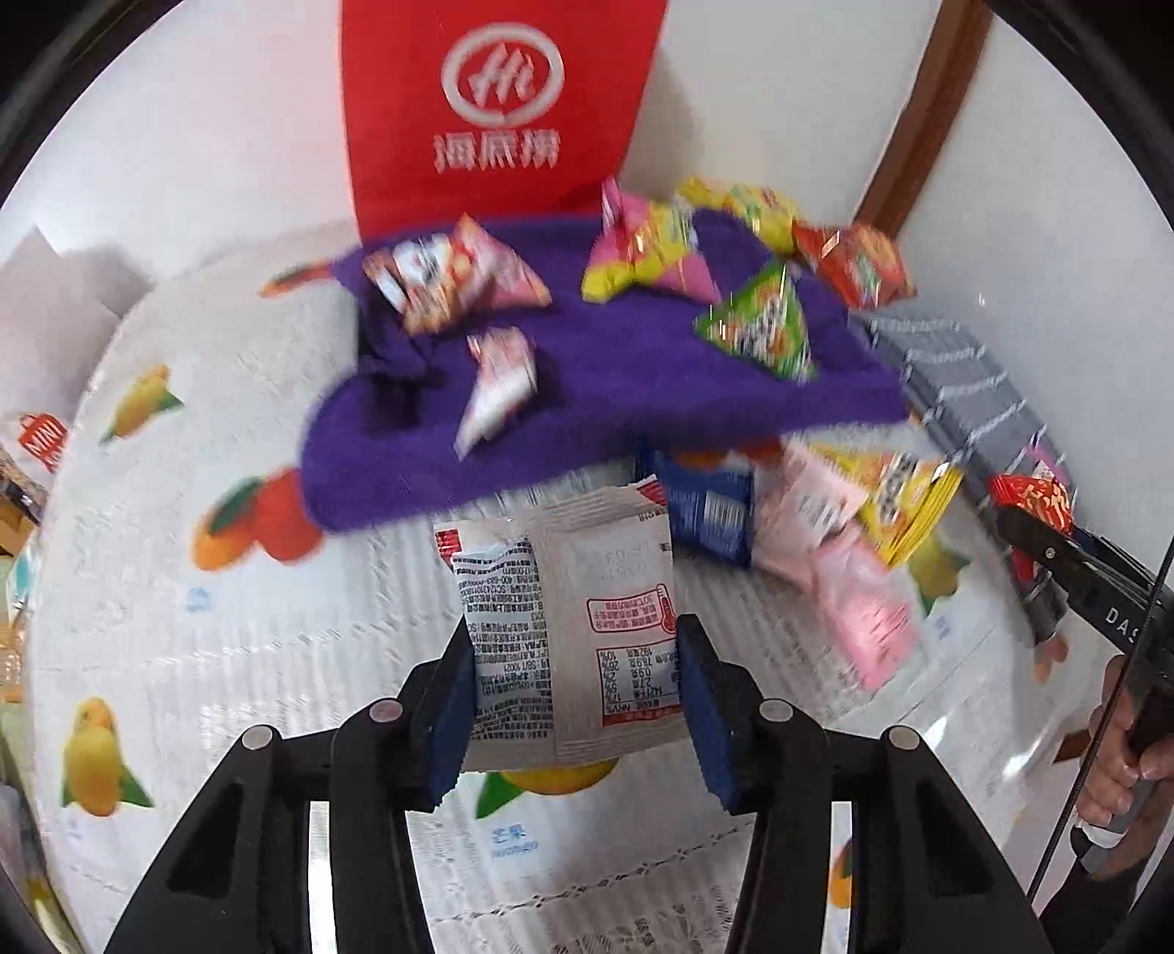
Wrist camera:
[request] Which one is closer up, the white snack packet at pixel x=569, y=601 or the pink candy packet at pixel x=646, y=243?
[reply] white snack packet
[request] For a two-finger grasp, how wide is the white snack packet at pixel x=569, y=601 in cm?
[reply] 5.1
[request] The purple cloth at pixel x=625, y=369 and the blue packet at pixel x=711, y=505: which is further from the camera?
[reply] purple cloth
